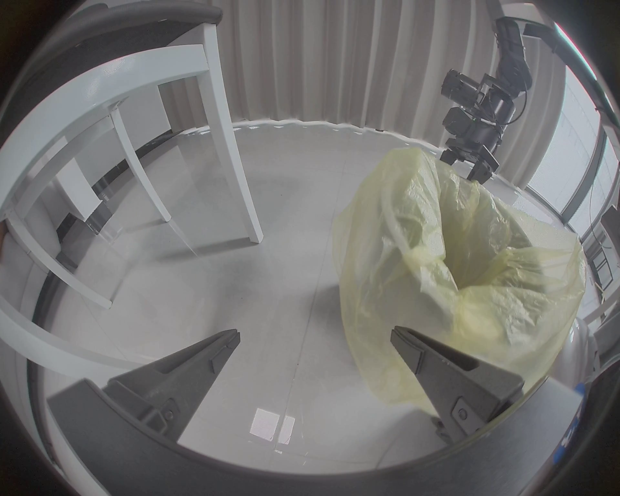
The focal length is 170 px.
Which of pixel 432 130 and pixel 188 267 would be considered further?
pixel 432 130

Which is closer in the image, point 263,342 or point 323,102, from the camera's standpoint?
point 263,342

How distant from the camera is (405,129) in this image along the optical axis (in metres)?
0.906

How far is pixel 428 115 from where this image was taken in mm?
765

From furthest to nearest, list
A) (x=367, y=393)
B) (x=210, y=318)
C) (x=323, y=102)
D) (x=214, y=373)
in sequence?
(x=323, y=102), (x=210, y=318), (x=367, y=393), (x=214, y=373)

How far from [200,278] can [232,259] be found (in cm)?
9.1

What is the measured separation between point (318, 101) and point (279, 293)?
126.5 cm

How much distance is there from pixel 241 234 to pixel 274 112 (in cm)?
113.7

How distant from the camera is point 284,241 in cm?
42.7

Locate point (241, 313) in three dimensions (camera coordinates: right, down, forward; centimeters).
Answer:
(-13.7, 13.2, 31.2)

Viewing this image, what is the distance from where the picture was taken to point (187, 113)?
1.046m

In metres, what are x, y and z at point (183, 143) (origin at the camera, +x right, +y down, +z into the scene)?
(-1.042, -0.877, 1.046)

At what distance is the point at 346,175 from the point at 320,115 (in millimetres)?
772

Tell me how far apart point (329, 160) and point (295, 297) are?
0.644m

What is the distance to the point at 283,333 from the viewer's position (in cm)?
29.2

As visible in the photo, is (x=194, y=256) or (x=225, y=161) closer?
(x=225, y=161)

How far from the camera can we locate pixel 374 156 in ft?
2.508

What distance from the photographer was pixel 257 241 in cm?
40.7

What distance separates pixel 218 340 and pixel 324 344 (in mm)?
253

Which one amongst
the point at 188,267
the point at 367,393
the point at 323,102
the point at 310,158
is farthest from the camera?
the point at 323,102

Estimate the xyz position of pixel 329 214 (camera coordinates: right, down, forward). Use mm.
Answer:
(63, -100, 493)

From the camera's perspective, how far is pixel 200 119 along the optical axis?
1109mm

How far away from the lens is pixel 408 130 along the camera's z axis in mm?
892
